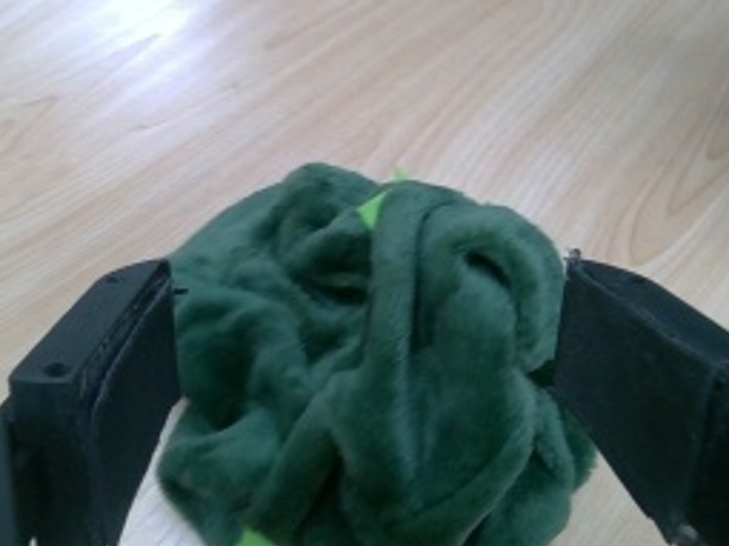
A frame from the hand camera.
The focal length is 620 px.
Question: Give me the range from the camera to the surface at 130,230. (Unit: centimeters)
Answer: Roughly 27.3 centimeters from the viewpoint.

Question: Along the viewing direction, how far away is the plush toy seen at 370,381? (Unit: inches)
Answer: 6.2 inches from the camera.

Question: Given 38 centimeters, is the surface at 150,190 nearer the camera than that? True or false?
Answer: True.

